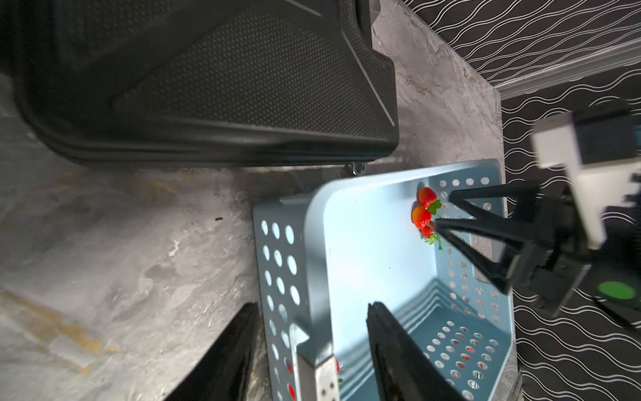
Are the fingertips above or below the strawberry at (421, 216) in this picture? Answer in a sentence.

The fingertips appear below the strawberry at (421, 216) in the picture.

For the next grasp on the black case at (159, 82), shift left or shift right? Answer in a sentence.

Compared with the jaws, the black case at (159, 82) is off to the left.

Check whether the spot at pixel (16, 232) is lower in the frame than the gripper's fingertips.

No.

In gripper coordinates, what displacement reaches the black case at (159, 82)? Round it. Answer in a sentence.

The hand-frame displacement from the fingertips to the black case at (159, 82) is 5 cm left, 8 cm up and 2 cm forward.

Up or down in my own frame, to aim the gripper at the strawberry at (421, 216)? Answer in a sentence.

To aim directly at the strawberry at (421, 216), the end effector must shift, in its own frame, down.

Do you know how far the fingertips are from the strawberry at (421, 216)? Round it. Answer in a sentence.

The gap between the jaw tips and the strawberry at (421, 216) is about 24 cm.

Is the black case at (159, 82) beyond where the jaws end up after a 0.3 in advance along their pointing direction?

yes

